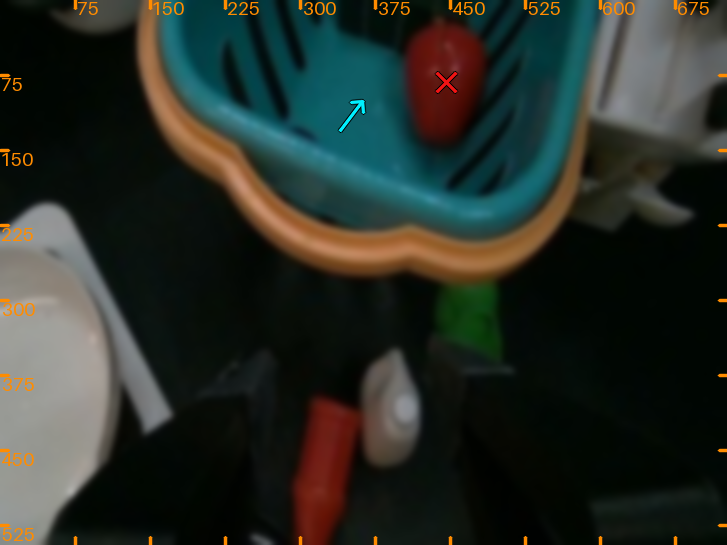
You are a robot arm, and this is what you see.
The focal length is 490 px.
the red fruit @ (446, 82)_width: 4 centimeters
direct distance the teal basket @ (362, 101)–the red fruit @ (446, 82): 6 centimeters
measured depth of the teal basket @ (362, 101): 33 centimeters
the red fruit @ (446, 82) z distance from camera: 29 centimeters
